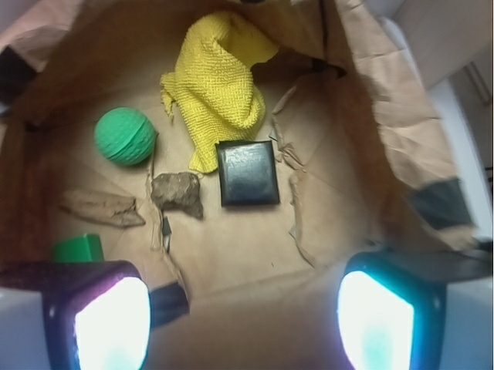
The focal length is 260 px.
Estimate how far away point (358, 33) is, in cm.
10.4
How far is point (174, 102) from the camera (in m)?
0.209
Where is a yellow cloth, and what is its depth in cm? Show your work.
Location: (216, 85)
Edges: (190, 135), (253, 26)
Size in pixels = sqrt((253 - 190)^2 + (135 - 26)^2) = 126 px
Actual size: about 8.2 cm
Depth = focal length * actual size / size in pixels = 260 * 8.2 / 126 = 16.9 cm
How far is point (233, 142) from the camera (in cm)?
18.1
